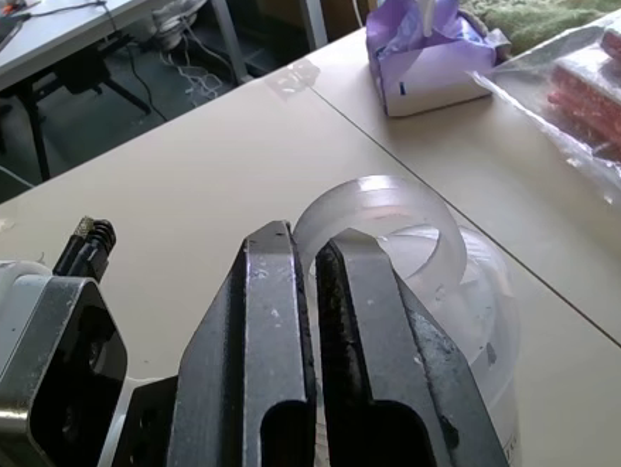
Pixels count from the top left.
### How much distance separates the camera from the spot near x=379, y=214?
about 10.4cm

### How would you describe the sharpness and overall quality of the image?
The image is somewhat soft and grainy, although the main objects remain recognisable.

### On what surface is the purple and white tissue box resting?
On the pale tabletop

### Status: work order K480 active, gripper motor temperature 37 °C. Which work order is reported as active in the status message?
K480

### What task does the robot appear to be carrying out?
The gripper appears to be grasping or handling a translucent plastic ring.

